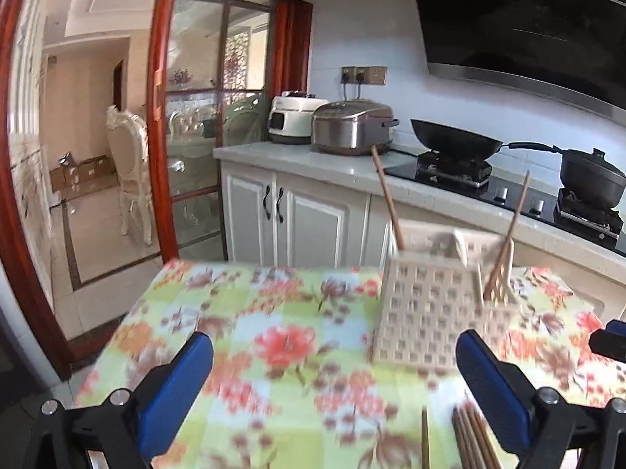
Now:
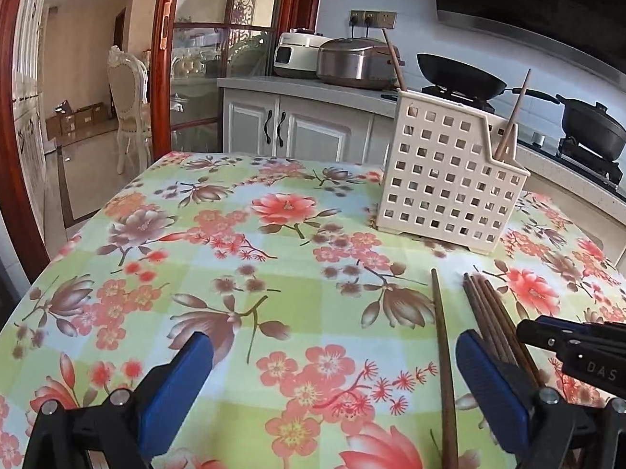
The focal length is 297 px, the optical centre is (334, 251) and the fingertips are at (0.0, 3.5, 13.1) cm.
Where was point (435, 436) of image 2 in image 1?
out of view
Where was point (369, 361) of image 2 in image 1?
out of view
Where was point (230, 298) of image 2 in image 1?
[246, 455]
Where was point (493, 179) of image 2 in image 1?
[484, 318]
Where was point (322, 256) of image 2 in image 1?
[322, 406]
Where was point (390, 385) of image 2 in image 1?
out of view
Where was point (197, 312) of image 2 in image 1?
[219, 468]
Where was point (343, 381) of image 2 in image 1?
out of view
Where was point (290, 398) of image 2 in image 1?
out of view
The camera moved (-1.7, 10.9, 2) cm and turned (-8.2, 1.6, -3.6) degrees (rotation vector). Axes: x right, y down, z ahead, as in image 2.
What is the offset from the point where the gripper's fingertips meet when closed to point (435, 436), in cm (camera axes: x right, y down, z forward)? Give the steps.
In image 1: out of view, so can't triangulate
Depth ≈ 14.1 cm
Right of the camera ≈ 5.8 cm
Down from the camera ≈ 10.8 cm
From the fingertips = (right, down, depth) - fingertips = (5.8, 10.8, 14.1) - (0.0, 3.5, 13.1) = (5.8, 7.3, 1.0) cm
Between the fingers? no
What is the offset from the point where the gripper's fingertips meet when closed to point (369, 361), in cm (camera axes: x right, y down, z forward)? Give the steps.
In image 1: out of view, so can't triangulate
Depth ≈ 18.3 cm
Right of the camera ≈ 2.2 cm
Down from the camera ≈ 7.1 cm
From the fingertips = (right, down, depth) - fingertips = (2.2, 7.1, 18.3) - (0.0, 3.5, 13.1) = (2.2, 3.6, 5.2) cm
Between the fingers? no
